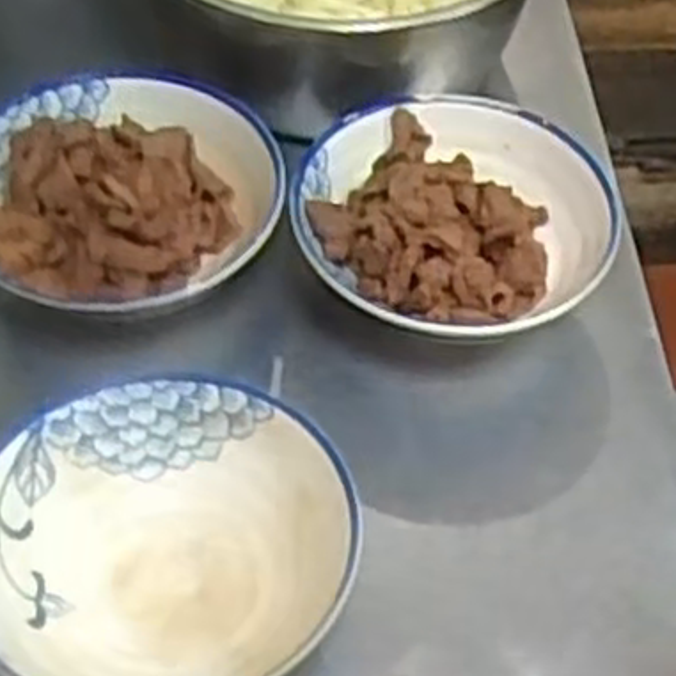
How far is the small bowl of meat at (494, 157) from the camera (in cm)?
69.2
